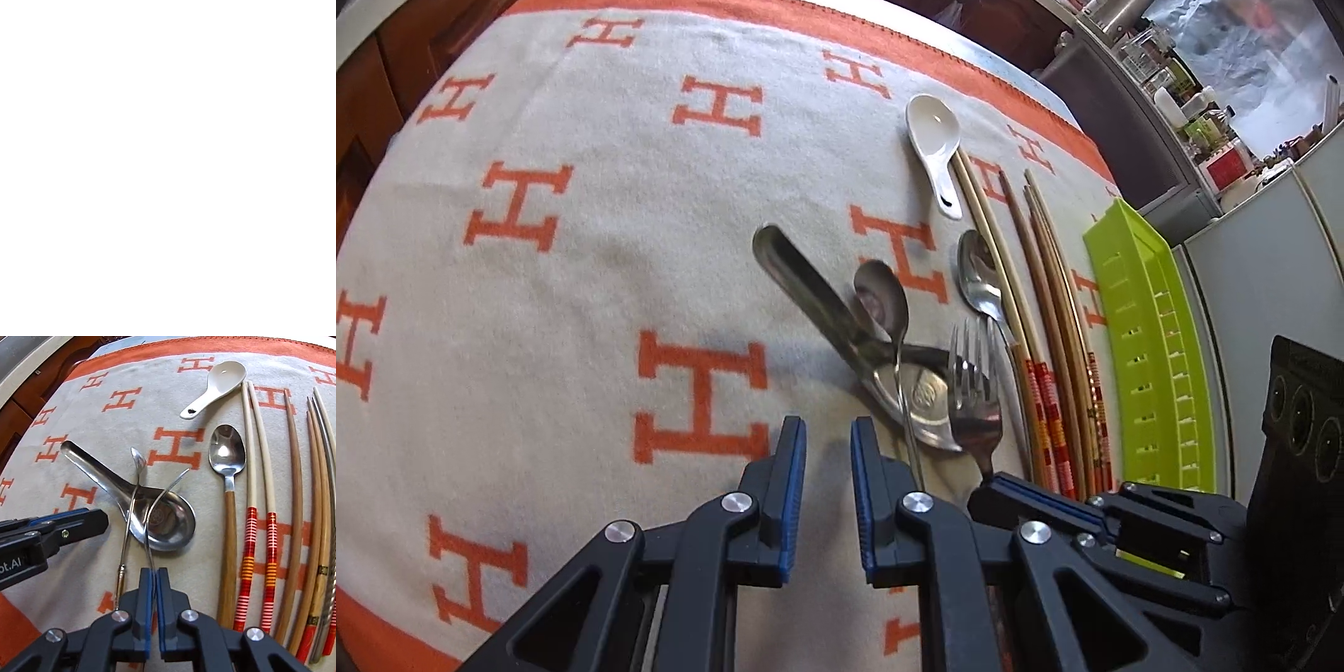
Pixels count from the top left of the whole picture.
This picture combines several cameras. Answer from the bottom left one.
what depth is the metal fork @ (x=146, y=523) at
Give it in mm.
approximately 139 millimetres

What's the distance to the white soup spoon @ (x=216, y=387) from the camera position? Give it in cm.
approximately 19.4 centimetres

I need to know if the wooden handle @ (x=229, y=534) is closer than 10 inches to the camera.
yes

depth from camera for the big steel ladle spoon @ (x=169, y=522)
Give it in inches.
approximately 5.3 inches

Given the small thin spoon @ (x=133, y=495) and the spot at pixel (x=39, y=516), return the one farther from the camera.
the spot at pixel (x=39, y=516)

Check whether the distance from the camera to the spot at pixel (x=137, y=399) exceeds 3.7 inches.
yes

